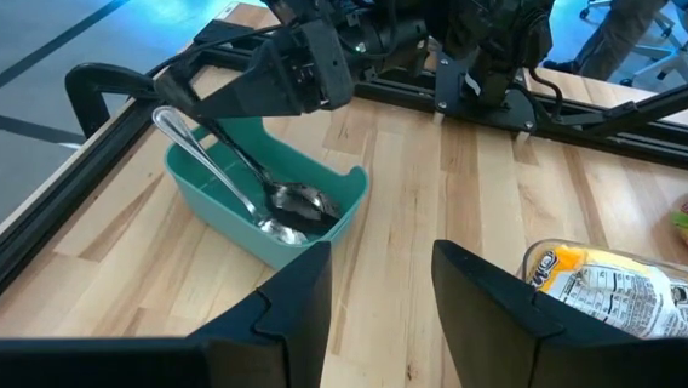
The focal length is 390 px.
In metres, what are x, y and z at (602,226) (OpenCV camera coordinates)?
(0.268, 0.033, 0.398)

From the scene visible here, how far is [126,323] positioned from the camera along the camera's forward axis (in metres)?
0.28

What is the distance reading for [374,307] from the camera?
1.027 feet

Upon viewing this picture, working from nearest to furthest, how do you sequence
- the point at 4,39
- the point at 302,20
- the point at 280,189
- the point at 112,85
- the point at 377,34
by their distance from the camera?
the point at 302,20 → the point at 377,34 → the point at 280,189 → the point at 112,85 → the point at 4,39

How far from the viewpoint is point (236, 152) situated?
1.157 feet

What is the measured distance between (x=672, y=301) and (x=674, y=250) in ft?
0.77

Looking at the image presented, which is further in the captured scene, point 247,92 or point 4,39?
point 4,39

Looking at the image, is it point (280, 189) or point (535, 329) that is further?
point (280, 189)

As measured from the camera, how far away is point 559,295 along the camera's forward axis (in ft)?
0.75

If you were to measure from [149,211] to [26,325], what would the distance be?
117mm

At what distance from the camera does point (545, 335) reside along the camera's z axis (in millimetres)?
58

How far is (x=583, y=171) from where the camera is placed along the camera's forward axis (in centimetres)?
45.1

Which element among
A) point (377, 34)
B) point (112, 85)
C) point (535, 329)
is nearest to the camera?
point (535, 329)

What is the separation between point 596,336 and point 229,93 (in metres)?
0.29

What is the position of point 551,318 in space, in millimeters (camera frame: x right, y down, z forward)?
(34, 20, 63)

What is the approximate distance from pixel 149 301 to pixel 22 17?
2594mm

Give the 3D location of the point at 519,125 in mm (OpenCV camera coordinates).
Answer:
(208, -81, 458)

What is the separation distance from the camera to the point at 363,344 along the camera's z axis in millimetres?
292

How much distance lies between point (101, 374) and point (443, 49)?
1.248 feet

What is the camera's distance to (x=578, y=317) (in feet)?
0.21

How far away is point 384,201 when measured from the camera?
38.8cm

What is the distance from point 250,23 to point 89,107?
0.26 m

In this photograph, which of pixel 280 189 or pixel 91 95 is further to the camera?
pixel 91 95
